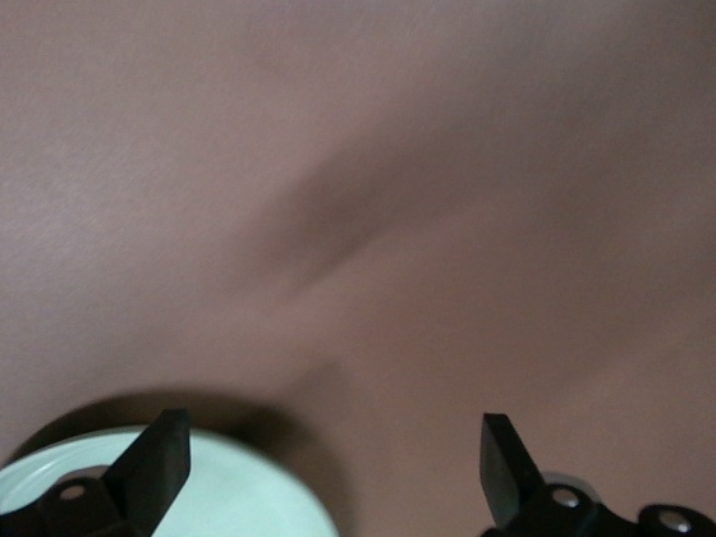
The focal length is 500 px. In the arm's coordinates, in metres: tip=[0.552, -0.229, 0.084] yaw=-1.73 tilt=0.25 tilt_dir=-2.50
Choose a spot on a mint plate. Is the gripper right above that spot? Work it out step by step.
Mint plate: at (243, 500)
Spot straight below the gripper: (315, 327)
Offset right in the picture ~ -0.043 m
Offset up in the picture ~ -0.095 m
Picture right, in the arm's axes = (cos(yaw), sin(yaw)) = (cos(-1.73), sin(-1.73)) = (-0.159, -0.987)
Picture up, in the arm's axes = (-sin(yaw), cos(yaw)) = (0.987, -0.159)
Move = offset right * picture right + offset up * picture up = -0.043 * (-0.159, -0.987) + (-0.095) * (0.987, -0.159) = (-0.087, 0.058) m
Goal = tip + move = (0.552, -0.229) + (-0.087, 0.058) = (0.465, -0.171) m
Length of the move = sqrt((-0.087)**2 + 0.058**2) = 0.105 m
Lined up (within 0.02 m)? 0.105 >= 0.02, so no
